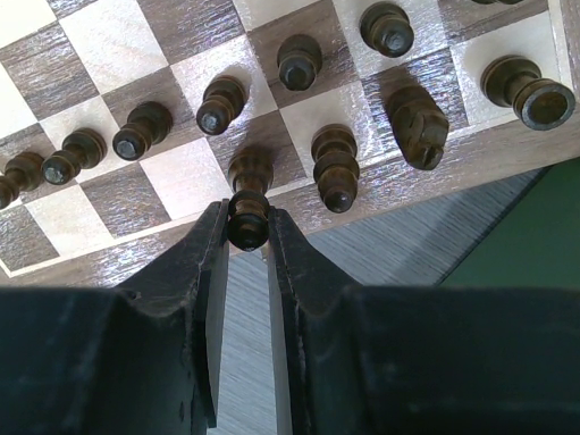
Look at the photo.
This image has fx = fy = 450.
Would a 4 inches advance of the TCP along its approach vector fall short of the board at (26, 18)?
nope
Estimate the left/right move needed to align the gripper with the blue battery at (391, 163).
I'd need a view that shows the blue battery, and this one doesn't.
